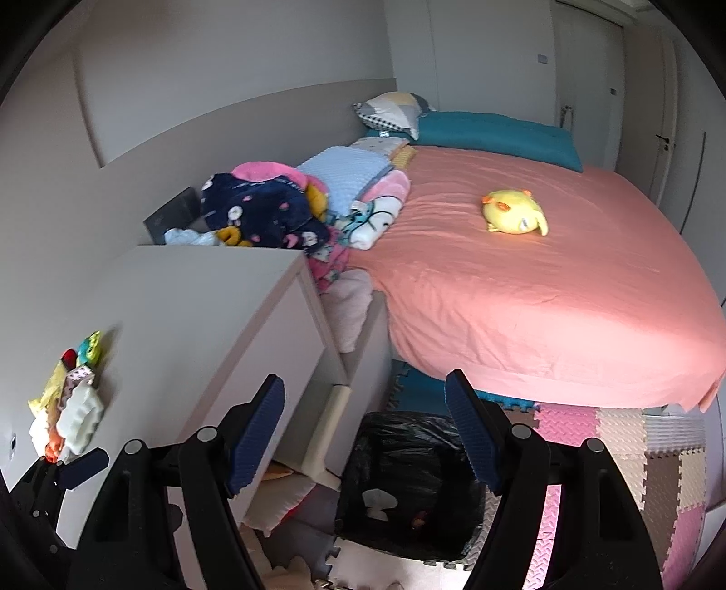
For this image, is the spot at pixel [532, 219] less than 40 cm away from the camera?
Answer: Nope.
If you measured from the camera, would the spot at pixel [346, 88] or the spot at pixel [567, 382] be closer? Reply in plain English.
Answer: That would be the spot at pixel [567, 382].
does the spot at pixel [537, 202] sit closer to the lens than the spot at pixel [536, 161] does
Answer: Yep.
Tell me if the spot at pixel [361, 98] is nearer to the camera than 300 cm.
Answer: Yep.
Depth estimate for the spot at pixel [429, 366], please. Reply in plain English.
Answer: Depth: 84.5 cm.
